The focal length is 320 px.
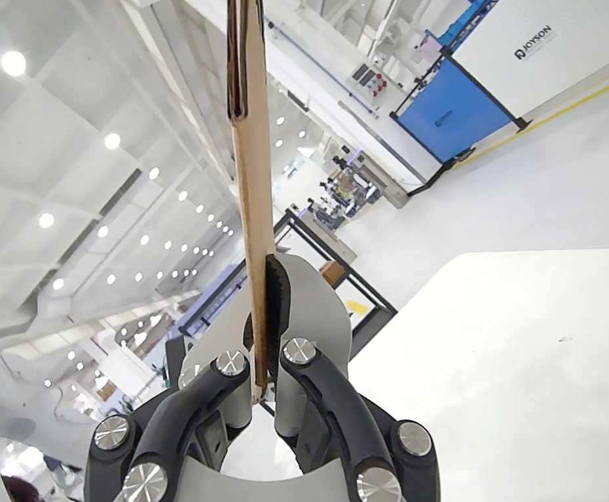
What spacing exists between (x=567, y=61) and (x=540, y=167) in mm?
846

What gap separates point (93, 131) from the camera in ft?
12.093

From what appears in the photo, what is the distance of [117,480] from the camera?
57 millimetres

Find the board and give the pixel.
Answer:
(249, 132)

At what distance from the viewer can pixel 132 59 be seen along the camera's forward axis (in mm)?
3552

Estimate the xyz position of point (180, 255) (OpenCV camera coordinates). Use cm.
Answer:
(-248.3, 10.3, 581.7)

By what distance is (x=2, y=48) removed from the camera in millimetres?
2320

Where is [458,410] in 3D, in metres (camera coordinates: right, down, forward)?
(0.182, 0.193, 0.376)

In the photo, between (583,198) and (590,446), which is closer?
(590,446)

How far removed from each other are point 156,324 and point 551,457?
5980 millimetres

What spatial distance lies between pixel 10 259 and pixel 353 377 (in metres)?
4.939

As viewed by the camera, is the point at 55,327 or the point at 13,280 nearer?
the point at 13,280

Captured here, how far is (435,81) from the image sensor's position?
355.0 cm

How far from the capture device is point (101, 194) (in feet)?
14.185

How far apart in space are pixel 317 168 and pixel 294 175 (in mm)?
413

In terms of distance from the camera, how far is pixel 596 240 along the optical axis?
4.682 feet

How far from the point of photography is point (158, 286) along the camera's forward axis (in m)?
5.777

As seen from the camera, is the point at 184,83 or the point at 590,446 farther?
the point at 184,83
